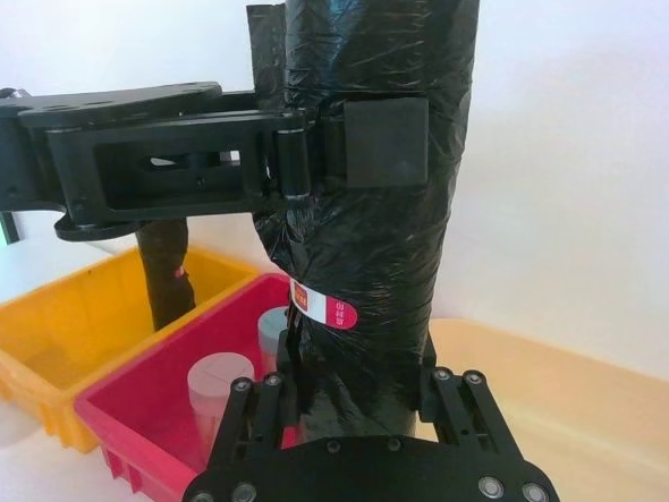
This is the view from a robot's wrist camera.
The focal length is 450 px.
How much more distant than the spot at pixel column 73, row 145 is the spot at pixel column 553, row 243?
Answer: 0.284 m
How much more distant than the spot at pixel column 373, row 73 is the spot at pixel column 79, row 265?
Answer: 0.552 m
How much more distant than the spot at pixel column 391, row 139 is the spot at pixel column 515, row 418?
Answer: 0.309 m
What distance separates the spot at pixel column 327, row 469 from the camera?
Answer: 0.107 m
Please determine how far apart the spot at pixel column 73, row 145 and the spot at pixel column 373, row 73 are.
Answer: 0.064 m
